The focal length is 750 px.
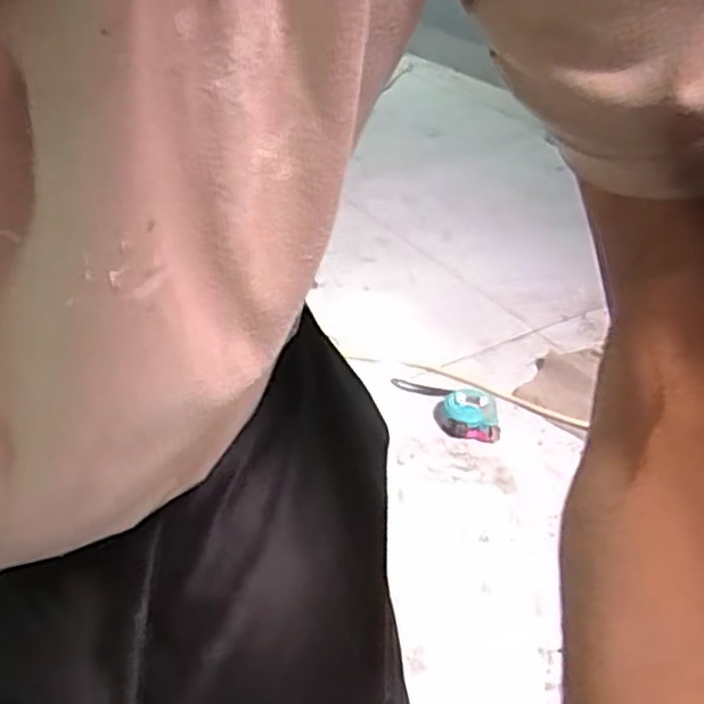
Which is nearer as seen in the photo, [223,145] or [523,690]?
[223,145]

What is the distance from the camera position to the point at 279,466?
0.45 m

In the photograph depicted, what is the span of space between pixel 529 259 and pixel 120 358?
1098 mm

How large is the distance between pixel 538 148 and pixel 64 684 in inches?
54.28

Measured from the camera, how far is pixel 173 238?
200 mm

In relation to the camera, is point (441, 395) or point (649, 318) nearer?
point (649, 318)

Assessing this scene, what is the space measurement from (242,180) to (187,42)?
0.04m

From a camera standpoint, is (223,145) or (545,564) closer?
(223,145)

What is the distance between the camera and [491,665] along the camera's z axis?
26.02 inches

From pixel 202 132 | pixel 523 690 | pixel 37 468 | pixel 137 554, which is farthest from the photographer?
pixel 523 690

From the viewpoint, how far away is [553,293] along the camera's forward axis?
1.14 meters

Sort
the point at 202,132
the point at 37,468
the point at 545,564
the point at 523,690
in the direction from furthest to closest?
the point at 545,564 → the point at 523,690 → the point at 37,468 → the point at 202,132

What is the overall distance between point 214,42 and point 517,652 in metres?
0.61

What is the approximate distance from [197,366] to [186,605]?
238mm

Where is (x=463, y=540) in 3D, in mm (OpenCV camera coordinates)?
(113, 192, 767)

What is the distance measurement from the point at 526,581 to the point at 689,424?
1.917 feet

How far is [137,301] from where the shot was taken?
0.20 meters

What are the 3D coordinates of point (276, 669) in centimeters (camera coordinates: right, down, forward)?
(-4.1, 17.1, 40.7)

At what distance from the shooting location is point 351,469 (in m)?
0.49

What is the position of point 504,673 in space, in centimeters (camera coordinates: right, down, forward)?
(13.2, 27.8, 65.2)

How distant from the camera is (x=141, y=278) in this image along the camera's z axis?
0.635 feet

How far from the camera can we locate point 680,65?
0.17 m

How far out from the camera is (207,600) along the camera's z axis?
16.39 inches
